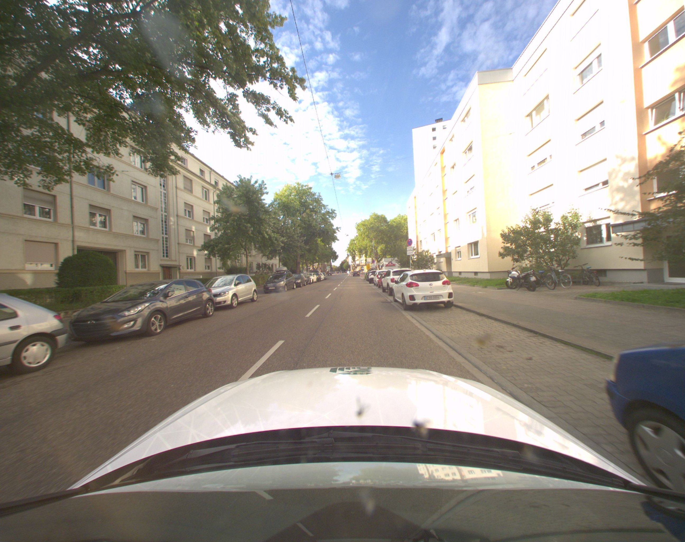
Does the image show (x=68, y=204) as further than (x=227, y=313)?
Yes

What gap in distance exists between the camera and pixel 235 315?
8.98 m

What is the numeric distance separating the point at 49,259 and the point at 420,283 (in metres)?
22.1

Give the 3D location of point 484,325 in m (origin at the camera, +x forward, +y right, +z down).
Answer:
(6.38, 3.42, 1.36)

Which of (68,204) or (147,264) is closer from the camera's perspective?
(68,204)

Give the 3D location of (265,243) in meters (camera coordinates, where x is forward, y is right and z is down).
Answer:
(23.86, -7.62, -2.35)

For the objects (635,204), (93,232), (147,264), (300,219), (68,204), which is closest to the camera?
(635,204)

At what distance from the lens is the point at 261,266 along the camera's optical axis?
149 ft

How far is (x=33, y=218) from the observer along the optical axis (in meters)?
15.2

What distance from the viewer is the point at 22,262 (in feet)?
47.4

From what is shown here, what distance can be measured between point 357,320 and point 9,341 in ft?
22.1

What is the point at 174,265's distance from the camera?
2624 centimetres

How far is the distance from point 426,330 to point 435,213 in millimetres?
30581

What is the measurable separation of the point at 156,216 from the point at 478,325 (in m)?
28.9

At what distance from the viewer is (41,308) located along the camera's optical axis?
14.8 ft

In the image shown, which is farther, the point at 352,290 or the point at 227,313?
the point at 352,290

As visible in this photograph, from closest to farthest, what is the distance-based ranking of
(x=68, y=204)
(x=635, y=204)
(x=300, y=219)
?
(x=635, y=204) < (x=68, y=204) < (x=300, y=219)

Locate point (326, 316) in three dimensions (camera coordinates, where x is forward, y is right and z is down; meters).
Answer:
(8.47, -0.69, 1.54)

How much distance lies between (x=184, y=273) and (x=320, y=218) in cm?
2266

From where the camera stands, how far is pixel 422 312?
9.03 metres

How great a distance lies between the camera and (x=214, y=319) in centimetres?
837

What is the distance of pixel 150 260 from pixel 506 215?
30.5 meters

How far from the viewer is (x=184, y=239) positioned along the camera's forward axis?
28483 millimetres
